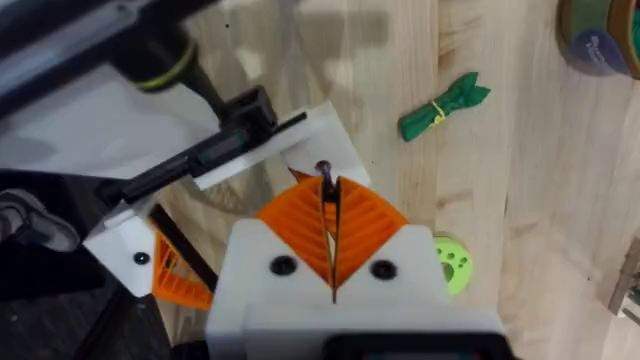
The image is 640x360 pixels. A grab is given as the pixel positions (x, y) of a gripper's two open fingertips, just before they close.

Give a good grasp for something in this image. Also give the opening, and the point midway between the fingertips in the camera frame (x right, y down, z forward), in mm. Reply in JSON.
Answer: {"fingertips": [[428, 90], [446, 121]], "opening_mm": 41, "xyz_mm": [122, -74, 395]}

